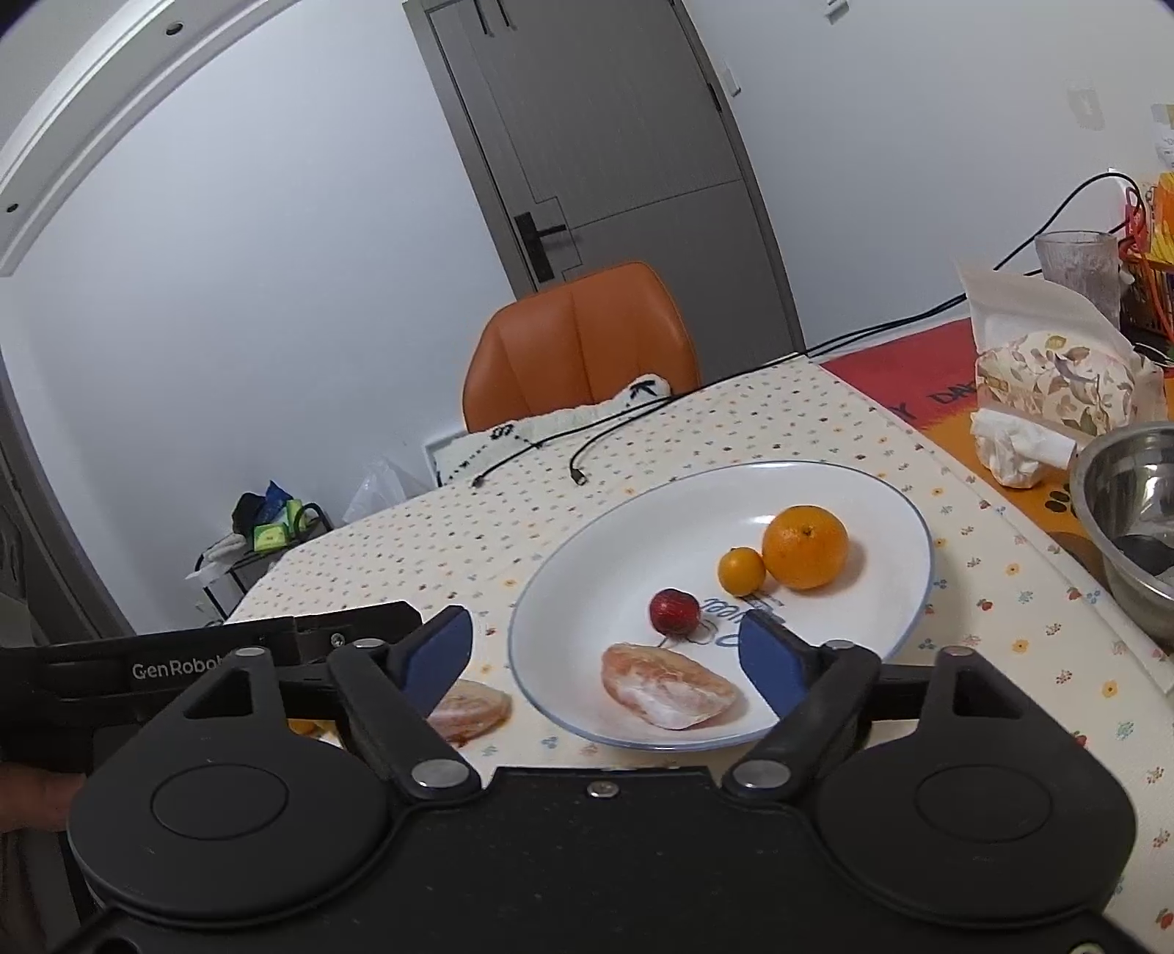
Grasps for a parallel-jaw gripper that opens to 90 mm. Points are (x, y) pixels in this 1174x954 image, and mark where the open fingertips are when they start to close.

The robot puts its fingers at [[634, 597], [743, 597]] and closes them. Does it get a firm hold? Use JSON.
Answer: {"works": false, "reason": "misses"}

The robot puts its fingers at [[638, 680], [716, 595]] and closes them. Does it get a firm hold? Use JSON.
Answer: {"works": false, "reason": "blocked"}

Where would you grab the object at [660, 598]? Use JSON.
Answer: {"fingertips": [[646, 620], [721, 643]]}

